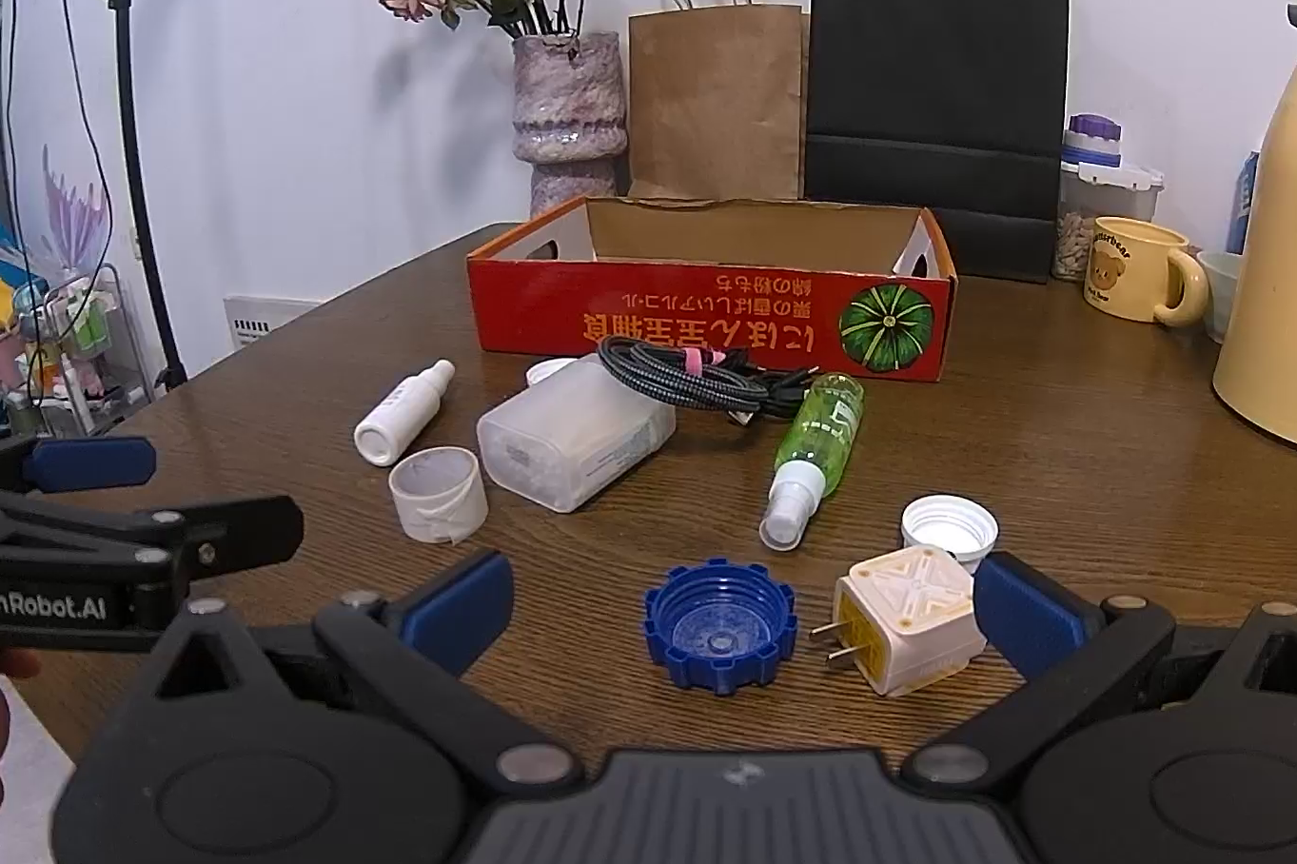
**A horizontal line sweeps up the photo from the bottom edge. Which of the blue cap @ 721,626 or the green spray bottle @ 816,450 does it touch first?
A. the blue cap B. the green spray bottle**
A.

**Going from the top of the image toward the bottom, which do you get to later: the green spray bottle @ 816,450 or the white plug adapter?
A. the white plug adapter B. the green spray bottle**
A.

